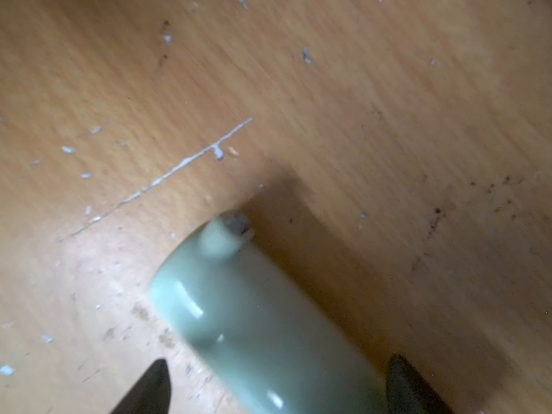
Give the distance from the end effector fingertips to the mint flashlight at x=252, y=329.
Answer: 0.014 metres
